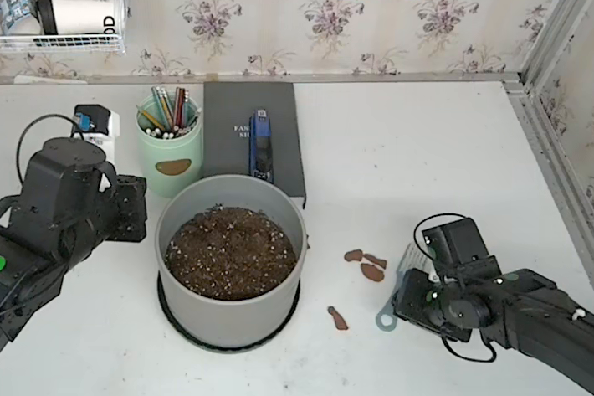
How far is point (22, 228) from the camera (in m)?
0.53
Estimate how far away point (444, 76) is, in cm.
127.4
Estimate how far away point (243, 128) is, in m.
1.10
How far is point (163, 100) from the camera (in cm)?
99.8
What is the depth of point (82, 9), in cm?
94.4
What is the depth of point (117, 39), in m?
0.96
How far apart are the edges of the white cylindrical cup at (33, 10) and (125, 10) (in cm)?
13.7
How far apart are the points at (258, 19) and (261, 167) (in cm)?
32.5
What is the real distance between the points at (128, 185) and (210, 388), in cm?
37.4
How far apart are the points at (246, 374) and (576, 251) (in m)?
0.57
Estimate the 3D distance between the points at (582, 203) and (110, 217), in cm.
89.9
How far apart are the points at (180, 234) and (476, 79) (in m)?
0.75
